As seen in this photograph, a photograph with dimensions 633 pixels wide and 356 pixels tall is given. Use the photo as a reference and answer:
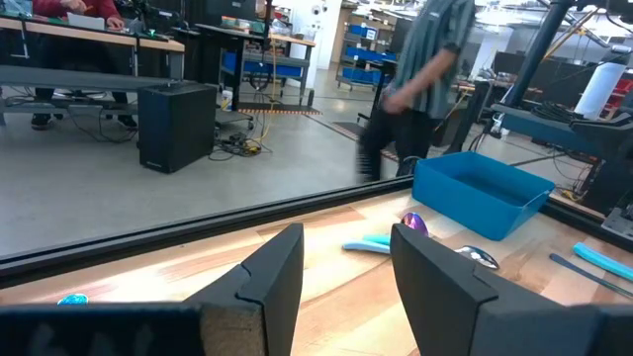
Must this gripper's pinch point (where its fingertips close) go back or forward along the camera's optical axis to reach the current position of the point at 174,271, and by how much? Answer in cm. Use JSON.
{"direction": "forward", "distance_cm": 20.9}

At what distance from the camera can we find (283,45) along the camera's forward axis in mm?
4717

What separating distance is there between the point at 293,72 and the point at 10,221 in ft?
12.891

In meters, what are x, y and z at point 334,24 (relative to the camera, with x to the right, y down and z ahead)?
(0.267, -2.719, 5.537)

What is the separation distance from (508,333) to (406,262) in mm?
41

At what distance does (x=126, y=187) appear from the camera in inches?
80.53

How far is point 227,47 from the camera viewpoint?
326.7 centimetres

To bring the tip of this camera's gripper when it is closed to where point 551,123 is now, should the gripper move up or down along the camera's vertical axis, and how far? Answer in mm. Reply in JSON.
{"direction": "up", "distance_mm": 196}

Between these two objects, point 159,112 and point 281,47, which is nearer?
point 159,112

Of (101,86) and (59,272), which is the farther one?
(101,86)

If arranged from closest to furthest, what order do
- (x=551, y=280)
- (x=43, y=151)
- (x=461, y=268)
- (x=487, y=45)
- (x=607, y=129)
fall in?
(x=461, y=268), (x=551, y=280), (x=607, y=129), (x=43, y=151), (x=487, y=45)

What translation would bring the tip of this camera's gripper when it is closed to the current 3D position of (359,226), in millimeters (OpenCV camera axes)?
(48, 47, 354)

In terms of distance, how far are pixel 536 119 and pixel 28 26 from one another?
266.6 cm

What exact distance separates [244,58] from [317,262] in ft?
12.190

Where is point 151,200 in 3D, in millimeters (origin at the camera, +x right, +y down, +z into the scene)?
(-1034, 120, 1967)

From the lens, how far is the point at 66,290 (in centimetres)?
27.6

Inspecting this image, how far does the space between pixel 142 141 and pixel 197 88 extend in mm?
551

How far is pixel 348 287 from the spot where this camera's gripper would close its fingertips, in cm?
25.5

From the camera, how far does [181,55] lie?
250.2 cm

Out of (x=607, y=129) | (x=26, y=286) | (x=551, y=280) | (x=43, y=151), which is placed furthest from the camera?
(x=43, y=151)

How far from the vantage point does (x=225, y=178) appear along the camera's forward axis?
243.3cm

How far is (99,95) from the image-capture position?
271.0cm

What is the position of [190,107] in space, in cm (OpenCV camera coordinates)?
(-92.5, -52.8, 228.9)

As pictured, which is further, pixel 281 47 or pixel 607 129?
pixel 281 47

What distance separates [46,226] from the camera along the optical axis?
156.7cm

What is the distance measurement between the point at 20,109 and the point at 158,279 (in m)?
2.795

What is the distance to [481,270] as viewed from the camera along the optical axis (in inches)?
2.81
